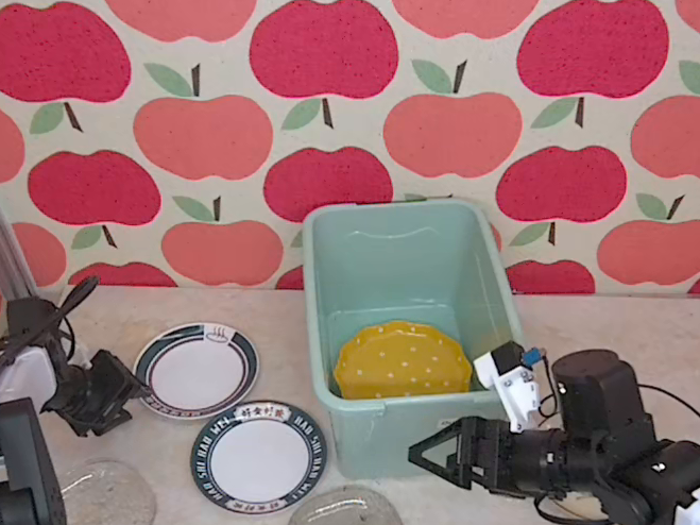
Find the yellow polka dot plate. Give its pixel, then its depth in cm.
(383, 361), 114.1 cm
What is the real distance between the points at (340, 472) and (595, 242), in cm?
54.1
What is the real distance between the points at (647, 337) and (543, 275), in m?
0.185
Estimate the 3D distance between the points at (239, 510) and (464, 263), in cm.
47.2
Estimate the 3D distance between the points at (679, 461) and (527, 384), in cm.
17.8
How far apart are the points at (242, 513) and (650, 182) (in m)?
0.735
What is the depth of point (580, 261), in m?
1.232
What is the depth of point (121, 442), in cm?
107.4
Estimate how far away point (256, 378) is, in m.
1.114
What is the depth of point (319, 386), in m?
0.885
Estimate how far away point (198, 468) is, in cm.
102.1
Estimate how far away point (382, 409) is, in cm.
86.6
